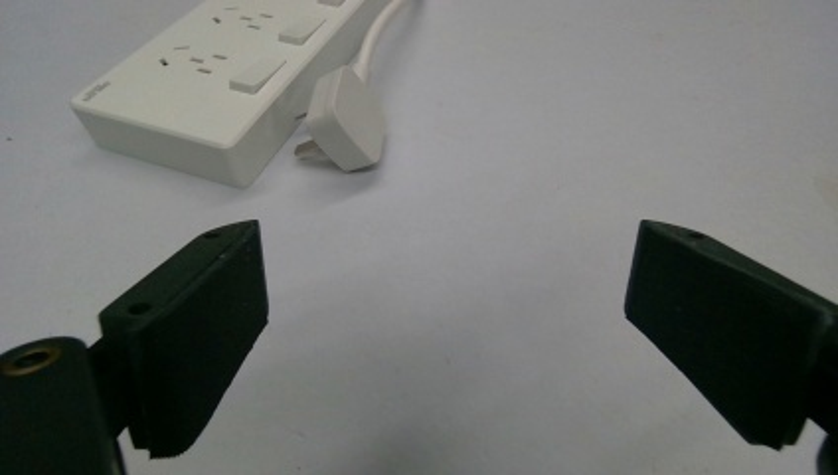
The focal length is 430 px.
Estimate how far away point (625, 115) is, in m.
0.229
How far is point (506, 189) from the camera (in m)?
0.196
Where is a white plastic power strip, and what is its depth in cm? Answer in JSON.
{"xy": [196, 107], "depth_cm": 19.0}
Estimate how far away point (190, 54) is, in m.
0.215
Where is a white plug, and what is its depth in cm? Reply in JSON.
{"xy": [344, 119], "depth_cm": 17.9}
